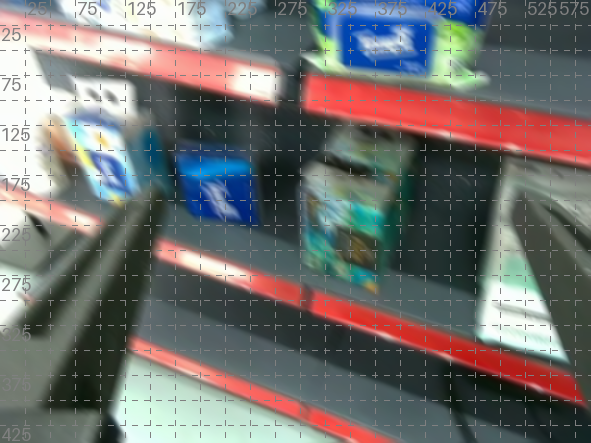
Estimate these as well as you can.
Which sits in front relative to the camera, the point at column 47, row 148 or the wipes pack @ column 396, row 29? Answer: the wipes pack @ column 396, row 29
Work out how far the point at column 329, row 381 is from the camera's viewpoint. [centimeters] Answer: 100.9 centimetres
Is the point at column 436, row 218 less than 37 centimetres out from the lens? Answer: no
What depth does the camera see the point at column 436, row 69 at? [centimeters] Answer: 44.9 centimetres
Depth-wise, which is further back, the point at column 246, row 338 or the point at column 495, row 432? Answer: the point at column 246, row 338
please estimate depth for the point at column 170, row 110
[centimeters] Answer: 102.1 centimetres
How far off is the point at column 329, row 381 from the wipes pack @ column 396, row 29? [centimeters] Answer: 79.2 centimetres
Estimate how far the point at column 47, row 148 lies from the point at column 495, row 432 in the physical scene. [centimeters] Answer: 108.5 centimetres
